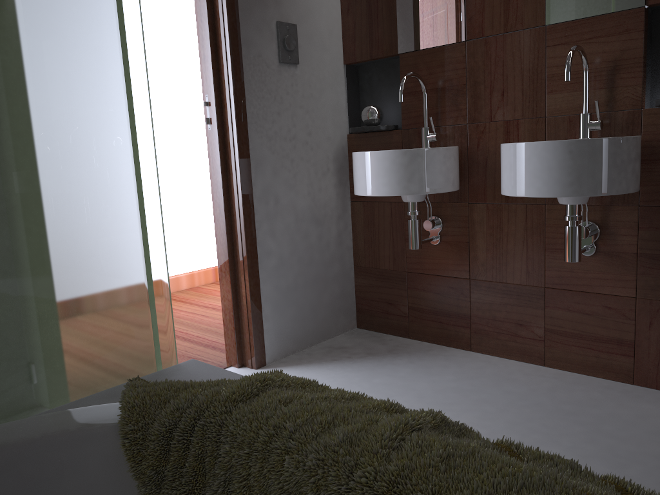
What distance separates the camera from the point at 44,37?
97cm

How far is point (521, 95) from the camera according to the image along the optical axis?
212 cm

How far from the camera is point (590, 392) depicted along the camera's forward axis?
6.49 ft

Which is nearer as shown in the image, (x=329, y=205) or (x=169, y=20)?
(x=329, y=205)

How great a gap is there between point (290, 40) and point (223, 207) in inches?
29.5

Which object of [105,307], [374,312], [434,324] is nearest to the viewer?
[105,307]

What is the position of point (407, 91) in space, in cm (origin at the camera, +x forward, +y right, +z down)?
(245, 33, -67)

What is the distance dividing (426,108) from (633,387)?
1295 millimetres

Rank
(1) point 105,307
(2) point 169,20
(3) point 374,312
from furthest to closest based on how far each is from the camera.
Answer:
(2) point 169,20
(3) point 374,312
(1) point 105,307

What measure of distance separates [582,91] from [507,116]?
28 cm

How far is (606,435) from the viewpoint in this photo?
5.54 feet

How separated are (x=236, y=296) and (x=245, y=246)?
0.23 m

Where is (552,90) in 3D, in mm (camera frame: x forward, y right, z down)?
(2046, 797, -562)

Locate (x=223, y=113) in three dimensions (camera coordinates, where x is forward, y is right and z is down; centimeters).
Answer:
(225, -42, -53)

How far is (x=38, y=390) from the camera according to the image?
100 centimetres

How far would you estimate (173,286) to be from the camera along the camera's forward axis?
12.6 feet

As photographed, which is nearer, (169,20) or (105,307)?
(105,307)

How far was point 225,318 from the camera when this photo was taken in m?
2.40

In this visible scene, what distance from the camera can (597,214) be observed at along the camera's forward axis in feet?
6.60

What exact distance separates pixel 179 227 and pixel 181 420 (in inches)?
126

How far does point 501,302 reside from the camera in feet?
7.57

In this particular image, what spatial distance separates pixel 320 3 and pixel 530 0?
3.00 feet

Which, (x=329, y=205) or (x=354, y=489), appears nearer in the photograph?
(x=354, y=489)
